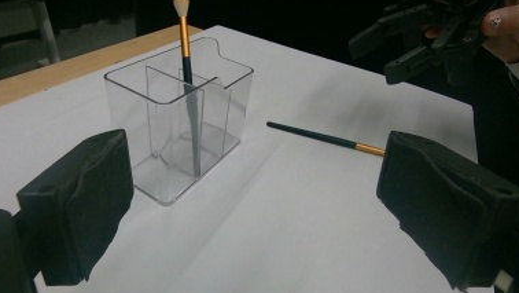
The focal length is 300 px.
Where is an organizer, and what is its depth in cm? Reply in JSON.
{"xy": [180, 118], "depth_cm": 21.1}
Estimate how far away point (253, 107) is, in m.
0.40
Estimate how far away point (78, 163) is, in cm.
7.3
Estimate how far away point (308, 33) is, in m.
0.81
